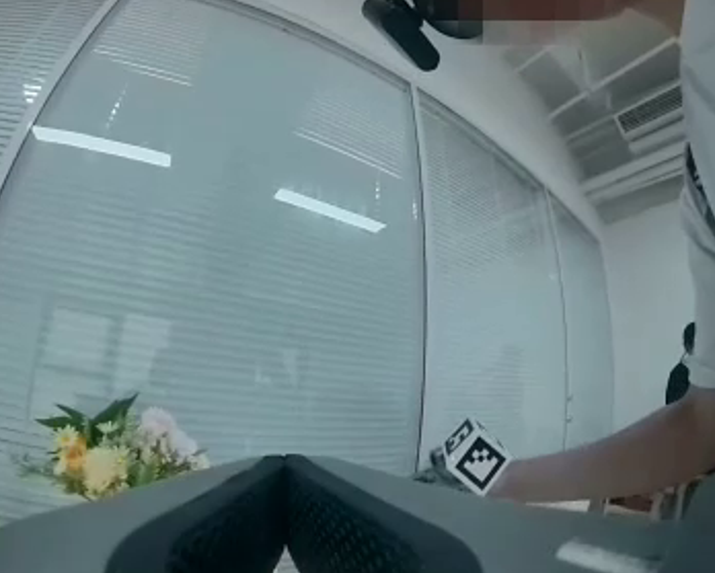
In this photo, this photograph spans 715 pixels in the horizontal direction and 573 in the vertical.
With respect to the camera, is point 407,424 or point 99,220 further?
point 407,424

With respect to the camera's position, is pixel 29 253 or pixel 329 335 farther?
pixel 329 335

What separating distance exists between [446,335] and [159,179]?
899 millimetres

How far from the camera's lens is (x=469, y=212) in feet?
3.970

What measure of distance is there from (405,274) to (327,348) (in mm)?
342

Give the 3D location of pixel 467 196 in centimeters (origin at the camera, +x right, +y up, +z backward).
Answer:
(44.4, 35.9, -123.1)

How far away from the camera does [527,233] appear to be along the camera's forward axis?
149.9 centimetres

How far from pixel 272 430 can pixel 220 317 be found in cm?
27.0

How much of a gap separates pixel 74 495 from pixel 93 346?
0.292m

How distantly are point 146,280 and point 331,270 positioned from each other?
43.3cm

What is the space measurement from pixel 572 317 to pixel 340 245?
1.558 meters

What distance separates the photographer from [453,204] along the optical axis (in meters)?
1.152

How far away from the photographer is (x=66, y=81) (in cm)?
46.8

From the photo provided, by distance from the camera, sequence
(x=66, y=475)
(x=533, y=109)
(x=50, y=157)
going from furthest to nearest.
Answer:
(x=533, y=109), (x=50, y=157), (x=66, y=475)

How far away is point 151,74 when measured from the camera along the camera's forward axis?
602mm

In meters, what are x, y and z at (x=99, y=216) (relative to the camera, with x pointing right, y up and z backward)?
(-0.510, 0.152, -0.484)

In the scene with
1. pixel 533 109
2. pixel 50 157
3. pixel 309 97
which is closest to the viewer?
pixel 50 157

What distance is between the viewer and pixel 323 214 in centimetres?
80.1

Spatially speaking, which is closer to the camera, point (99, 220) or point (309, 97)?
point (99, 220)

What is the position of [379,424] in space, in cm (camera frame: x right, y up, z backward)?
(6.4, -35.1, -76.1)

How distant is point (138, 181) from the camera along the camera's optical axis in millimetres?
545

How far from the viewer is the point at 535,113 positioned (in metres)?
2.188

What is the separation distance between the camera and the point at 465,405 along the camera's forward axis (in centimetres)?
96.1
